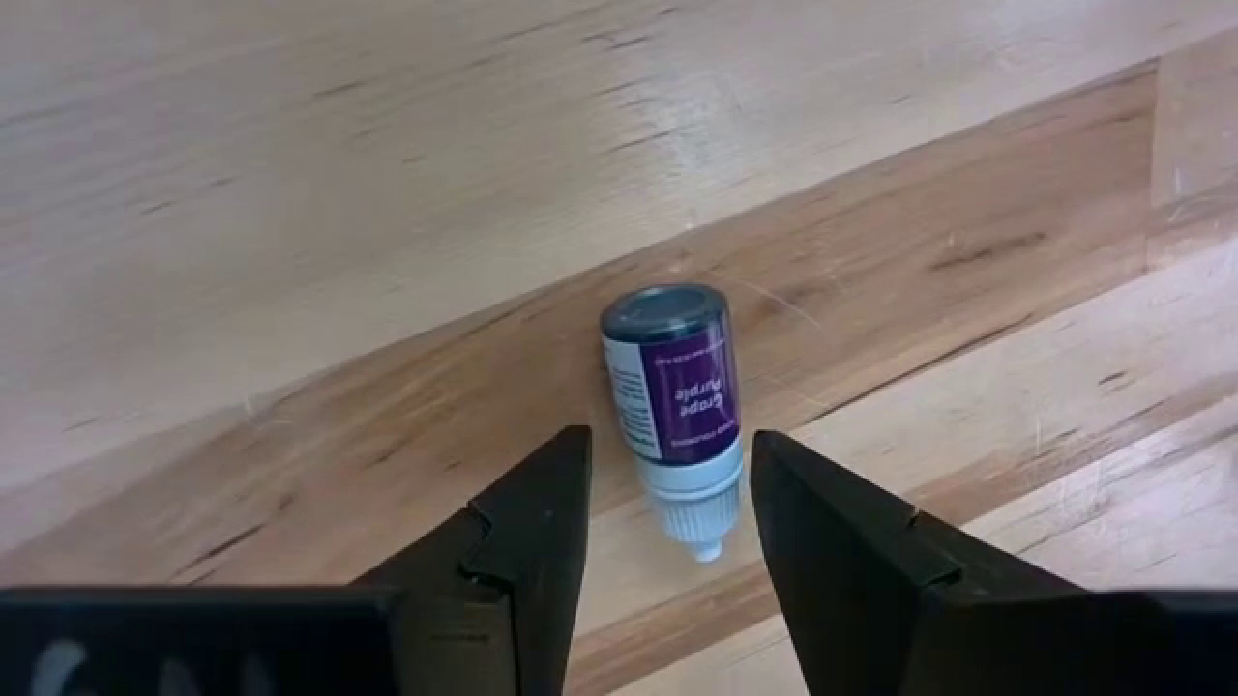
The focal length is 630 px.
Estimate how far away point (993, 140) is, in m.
0.11
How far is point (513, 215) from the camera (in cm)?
9.0
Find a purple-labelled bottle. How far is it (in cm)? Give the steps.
Location: (676, 410)
Edges: (623, 430), (740, 416)
Apparent size = √((740 - 623)² + (430 - 416)²) = 118 px
Physical size ≈ 1.8 cm
Distance from the camera = focal length × physical size / apparent size = 630 × 1.8 / 118 = 9.6 cm
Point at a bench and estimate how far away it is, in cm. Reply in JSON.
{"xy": [291, 174], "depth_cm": 8.0}
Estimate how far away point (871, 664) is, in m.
0.07
